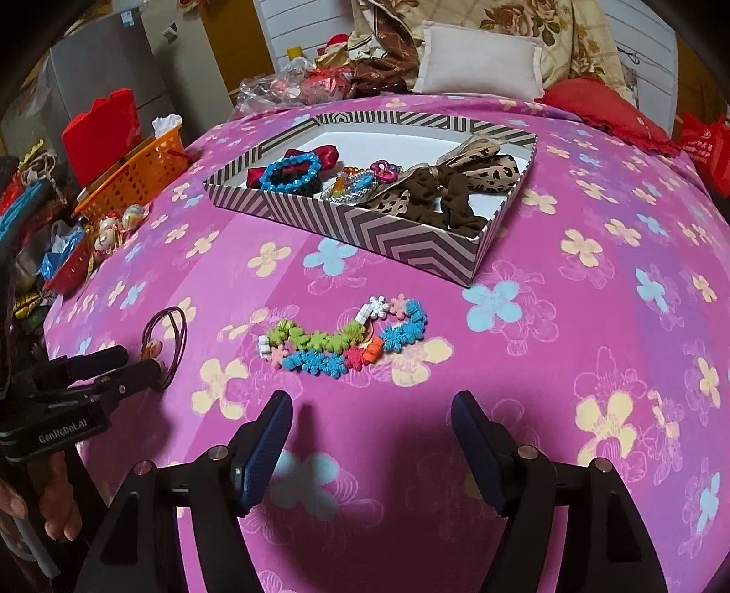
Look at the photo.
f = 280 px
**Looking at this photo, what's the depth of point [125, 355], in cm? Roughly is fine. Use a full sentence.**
From the lens, point [125, 355] is about 18 centimeters away.

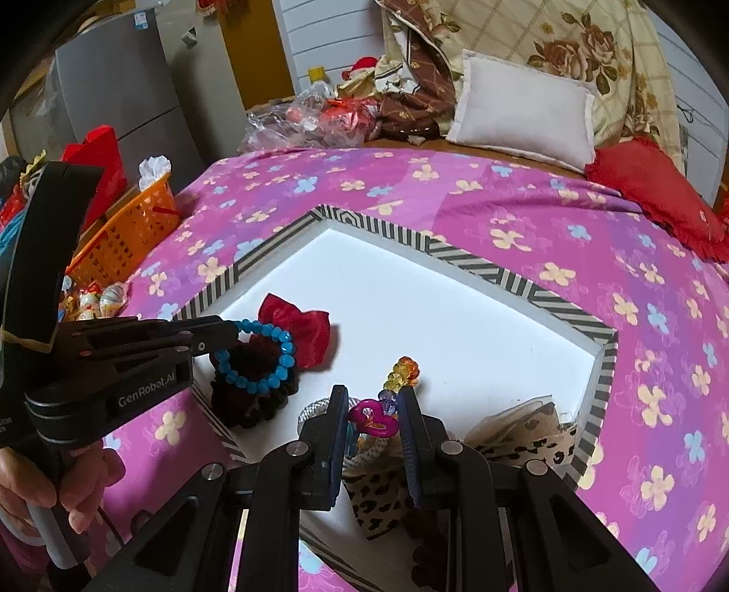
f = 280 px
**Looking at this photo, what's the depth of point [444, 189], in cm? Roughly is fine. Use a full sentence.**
From the lens, point [444, 189] is about 36 centimeters away.

